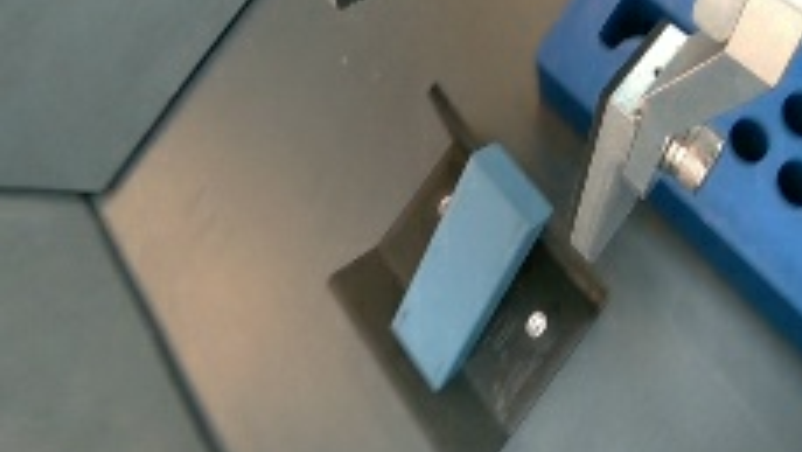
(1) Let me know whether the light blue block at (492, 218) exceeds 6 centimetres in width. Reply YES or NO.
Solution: NO
